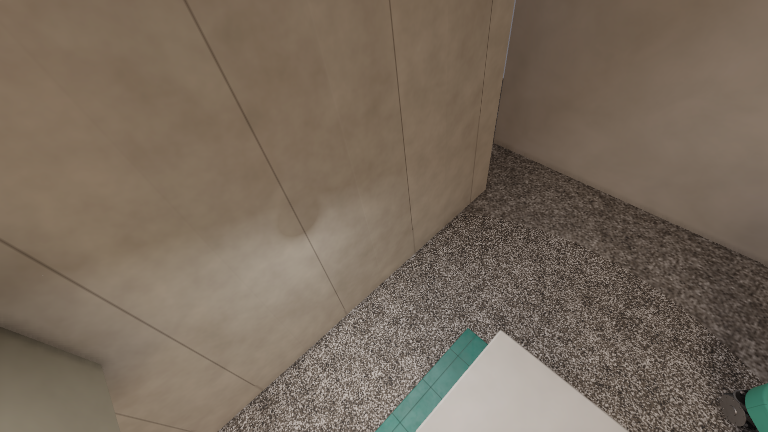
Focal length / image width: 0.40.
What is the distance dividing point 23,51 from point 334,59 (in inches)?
27.73

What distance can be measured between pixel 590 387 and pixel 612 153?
4.733 feet

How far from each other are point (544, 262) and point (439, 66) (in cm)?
137.4

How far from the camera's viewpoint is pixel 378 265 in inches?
77.32

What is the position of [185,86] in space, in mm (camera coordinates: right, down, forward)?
(-489, -319, 809)

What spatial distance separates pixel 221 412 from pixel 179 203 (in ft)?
4.052

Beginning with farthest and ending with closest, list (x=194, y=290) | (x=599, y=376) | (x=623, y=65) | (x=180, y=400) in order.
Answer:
(x=623, y=65), (x=599, y=376), (x=180, y=400), (x=194, y=290)

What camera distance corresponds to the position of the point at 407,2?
1135 mm

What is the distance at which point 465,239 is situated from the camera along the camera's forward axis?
2249 mm

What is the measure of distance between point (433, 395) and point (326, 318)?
69.2 cm

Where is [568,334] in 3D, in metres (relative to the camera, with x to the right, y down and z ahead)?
(0.997, 0.640, 1.774)

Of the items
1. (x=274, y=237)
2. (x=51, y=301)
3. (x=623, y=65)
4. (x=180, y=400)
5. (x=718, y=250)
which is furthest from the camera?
(x=718, y=250)

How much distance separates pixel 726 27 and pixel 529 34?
925 millimetres

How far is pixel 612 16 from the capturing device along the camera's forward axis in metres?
1.720

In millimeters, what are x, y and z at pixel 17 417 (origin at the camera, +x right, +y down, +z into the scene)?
(-755, 415, 676)

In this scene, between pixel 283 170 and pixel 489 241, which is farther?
pixel 489 241

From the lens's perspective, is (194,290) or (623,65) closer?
(194,290)

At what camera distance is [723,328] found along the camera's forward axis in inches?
66.80

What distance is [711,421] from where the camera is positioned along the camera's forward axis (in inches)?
57.65

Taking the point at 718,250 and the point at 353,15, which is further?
the point at 718,250

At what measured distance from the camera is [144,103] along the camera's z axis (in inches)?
30.29

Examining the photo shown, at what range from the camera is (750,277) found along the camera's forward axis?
6.050 feet

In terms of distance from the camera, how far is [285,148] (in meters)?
1.098
